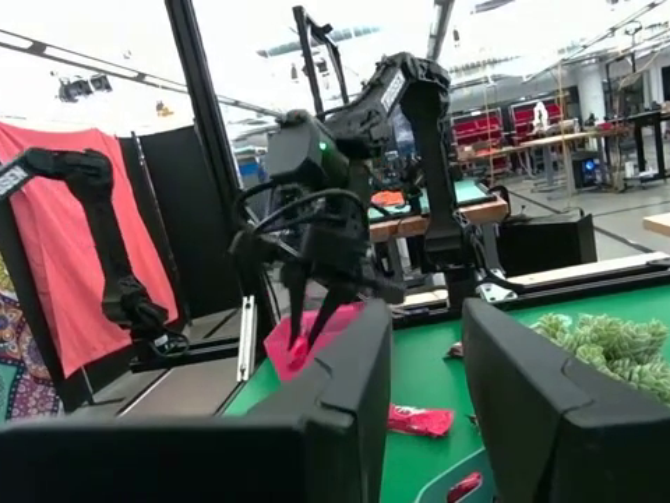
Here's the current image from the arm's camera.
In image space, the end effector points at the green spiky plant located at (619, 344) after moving down.
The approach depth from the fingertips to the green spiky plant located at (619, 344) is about 0.170 m.
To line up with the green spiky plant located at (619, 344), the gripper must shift right.
